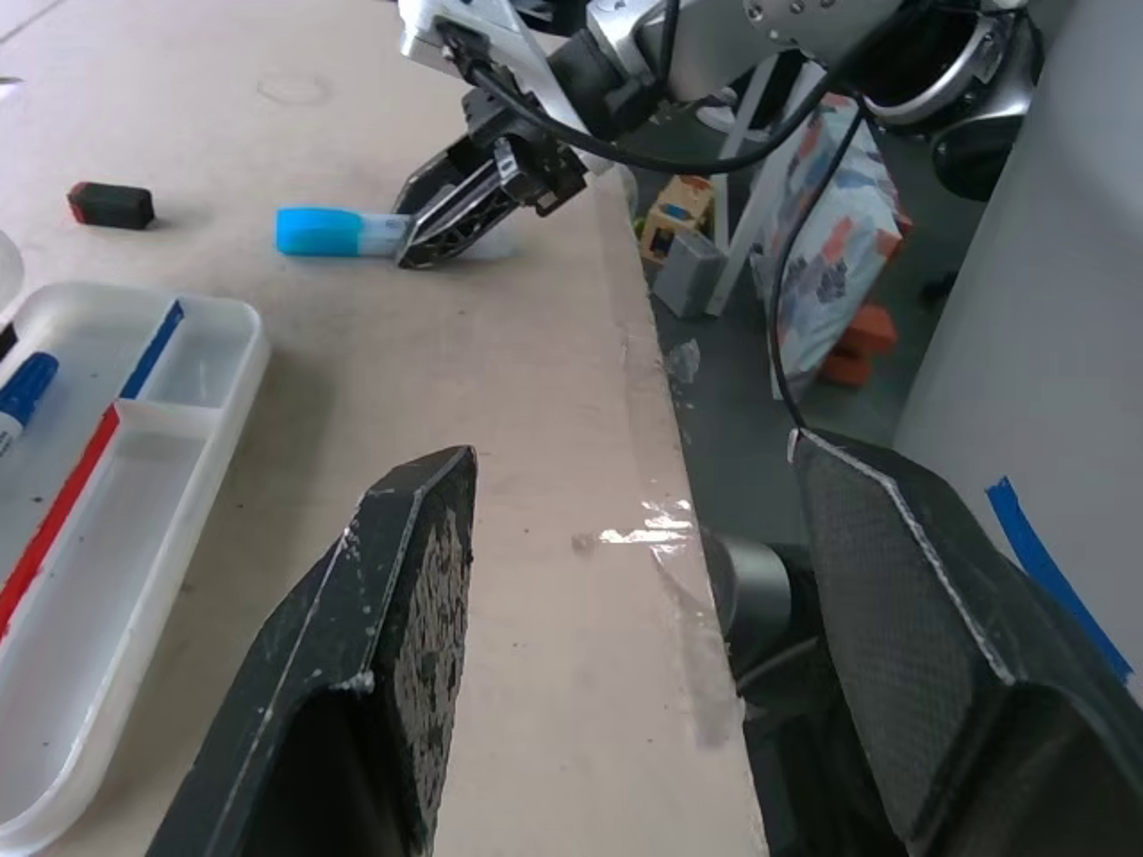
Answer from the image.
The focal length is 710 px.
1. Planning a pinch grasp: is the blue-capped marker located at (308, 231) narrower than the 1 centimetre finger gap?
no
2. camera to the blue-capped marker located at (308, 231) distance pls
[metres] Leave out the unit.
0.322
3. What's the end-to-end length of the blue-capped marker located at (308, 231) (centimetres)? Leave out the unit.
5.8
